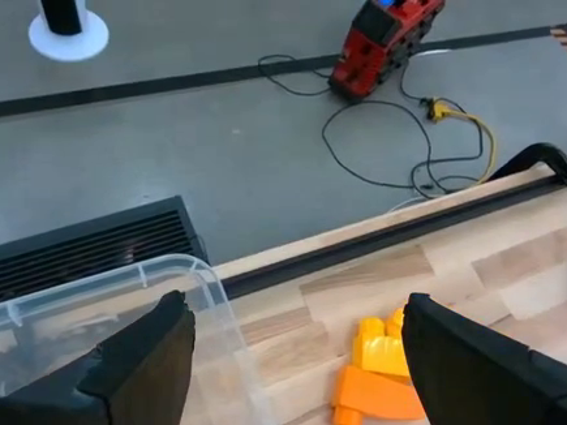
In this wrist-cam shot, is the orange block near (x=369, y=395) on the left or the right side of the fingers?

right

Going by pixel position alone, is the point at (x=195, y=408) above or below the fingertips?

below

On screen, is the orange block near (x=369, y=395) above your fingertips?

no

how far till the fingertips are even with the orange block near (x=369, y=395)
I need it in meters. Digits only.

0.235

